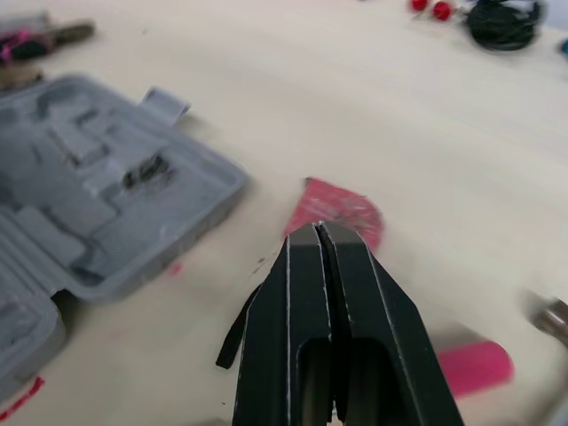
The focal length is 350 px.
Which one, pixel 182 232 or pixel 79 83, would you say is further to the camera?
pixel 79 83

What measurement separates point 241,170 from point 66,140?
0.450ft

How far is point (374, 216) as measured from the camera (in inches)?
9.06

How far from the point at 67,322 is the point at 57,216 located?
0.067 m

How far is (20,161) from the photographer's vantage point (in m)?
0.241

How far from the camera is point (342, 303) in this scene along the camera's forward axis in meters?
0.063

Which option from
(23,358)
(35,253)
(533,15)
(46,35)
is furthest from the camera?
(533,15)

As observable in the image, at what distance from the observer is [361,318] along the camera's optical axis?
0.197ft

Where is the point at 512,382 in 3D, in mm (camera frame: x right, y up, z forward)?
(113, -82, 169)

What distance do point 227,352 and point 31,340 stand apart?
88mm

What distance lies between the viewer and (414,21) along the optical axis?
487 mm

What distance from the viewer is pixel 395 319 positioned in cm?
6.1

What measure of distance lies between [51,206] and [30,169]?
4.7 centimetres

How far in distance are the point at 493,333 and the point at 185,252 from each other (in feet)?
0.587

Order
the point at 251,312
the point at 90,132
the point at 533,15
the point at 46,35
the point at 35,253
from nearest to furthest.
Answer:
the point at 251,312 < the point at 35,253 < the point at 90,132 < the point at 46,35 < the point at 533,15

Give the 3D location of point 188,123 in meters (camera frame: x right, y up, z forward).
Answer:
(-0.077, 0.075, 0.284)

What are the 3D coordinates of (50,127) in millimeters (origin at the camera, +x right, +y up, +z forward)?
(-179, 68, 266)

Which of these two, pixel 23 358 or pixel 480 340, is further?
pixel 480 340

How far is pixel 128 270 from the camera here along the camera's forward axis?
182mm

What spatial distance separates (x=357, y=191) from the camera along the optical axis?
250 millimetres

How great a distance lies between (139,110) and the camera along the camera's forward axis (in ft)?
0.900

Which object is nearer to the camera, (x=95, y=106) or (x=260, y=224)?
(x=260, y=224)

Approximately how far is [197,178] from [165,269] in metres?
0.071
